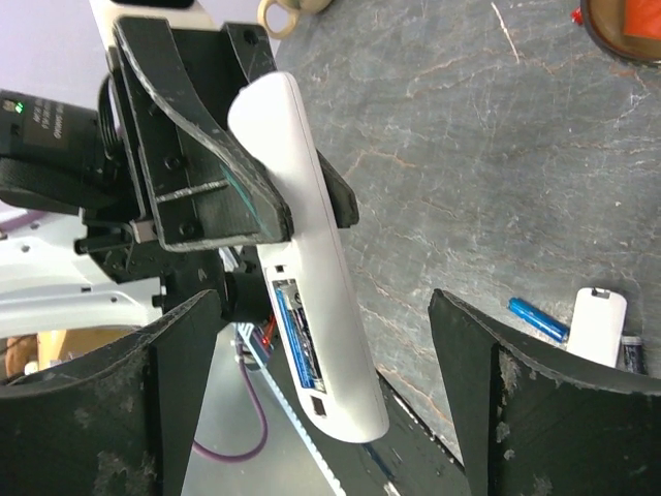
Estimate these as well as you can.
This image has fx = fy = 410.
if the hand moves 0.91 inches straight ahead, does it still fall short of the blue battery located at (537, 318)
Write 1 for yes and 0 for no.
1
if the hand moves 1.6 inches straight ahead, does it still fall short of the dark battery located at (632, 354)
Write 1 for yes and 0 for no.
0
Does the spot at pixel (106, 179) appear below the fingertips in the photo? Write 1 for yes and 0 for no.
0
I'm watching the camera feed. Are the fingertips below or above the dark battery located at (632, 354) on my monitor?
above
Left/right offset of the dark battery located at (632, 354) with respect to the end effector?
right by 7.1 inches
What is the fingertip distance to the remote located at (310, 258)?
0.7 inches
